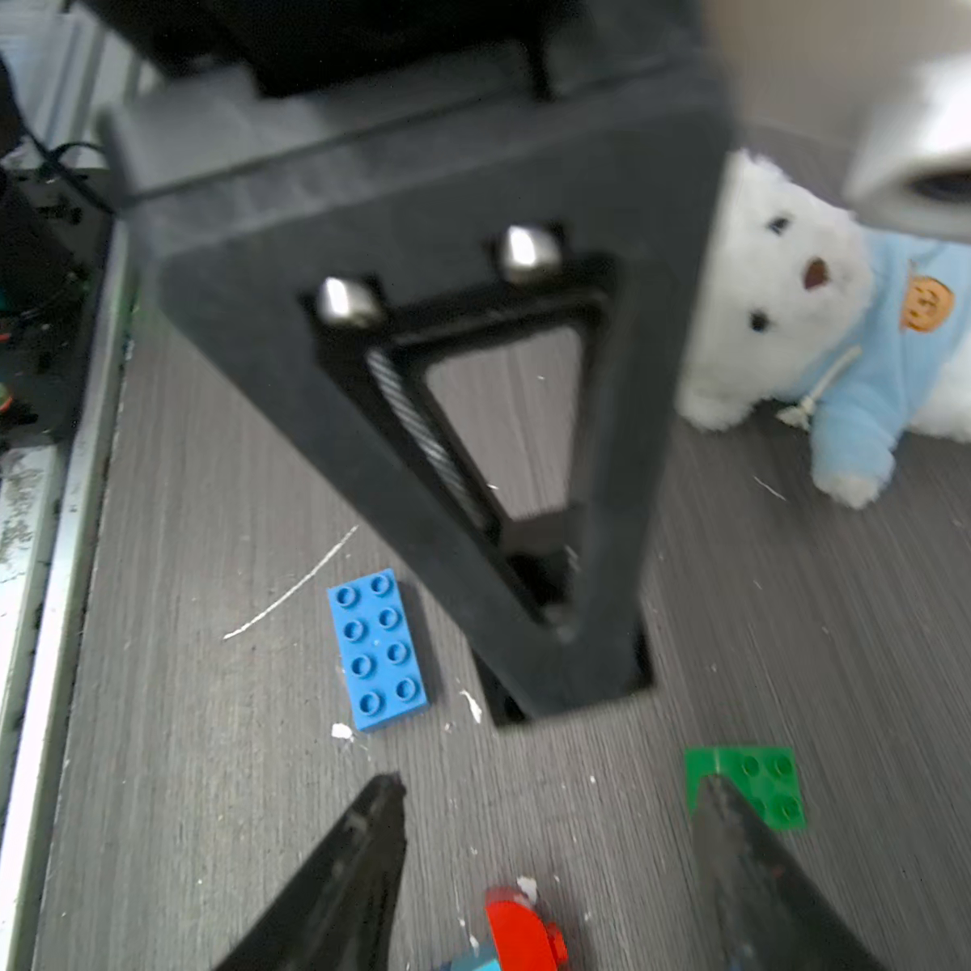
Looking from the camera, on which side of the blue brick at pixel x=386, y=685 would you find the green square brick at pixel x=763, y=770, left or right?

right

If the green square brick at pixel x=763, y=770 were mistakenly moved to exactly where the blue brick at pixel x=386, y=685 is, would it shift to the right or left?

left

